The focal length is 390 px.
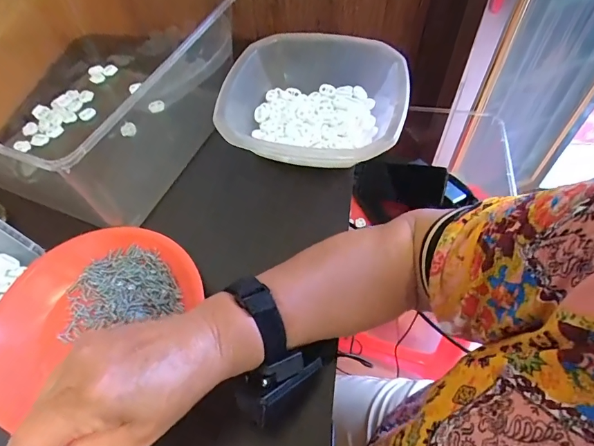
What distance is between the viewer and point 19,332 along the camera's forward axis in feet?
1.176

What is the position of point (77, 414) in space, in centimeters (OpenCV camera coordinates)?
(-11.6, 10.1, 20.8)

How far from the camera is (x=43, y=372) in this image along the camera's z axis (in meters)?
0.353

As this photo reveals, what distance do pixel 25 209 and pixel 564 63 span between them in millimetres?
991

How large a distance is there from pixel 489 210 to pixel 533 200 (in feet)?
0.123

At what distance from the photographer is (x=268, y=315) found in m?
0.292

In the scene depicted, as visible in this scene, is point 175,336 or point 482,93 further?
point 482,93

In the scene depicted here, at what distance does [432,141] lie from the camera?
0.824m

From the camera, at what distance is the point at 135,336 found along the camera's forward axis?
0.252m

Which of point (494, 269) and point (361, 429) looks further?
point (361, 429)

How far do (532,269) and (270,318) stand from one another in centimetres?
17.8

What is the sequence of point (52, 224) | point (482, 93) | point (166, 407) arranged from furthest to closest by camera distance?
1. point (482, 93)
2. point (52, 224)
3. point (166, 407)

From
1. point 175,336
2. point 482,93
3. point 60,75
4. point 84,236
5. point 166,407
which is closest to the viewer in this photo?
point 166,407

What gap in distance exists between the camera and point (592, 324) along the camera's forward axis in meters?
0.196

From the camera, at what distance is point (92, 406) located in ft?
0.686

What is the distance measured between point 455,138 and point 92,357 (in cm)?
79.4

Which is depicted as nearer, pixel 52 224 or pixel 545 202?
pixel 545 202

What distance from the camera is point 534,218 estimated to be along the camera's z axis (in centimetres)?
25.3

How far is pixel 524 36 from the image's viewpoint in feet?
2.191

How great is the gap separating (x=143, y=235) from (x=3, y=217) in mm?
199

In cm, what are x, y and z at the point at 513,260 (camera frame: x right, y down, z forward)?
(14.1, 2.5, 25.6)

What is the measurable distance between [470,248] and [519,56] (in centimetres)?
59.9

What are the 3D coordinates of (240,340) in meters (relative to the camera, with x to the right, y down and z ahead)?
(-0.040, 0.083, 0.278)
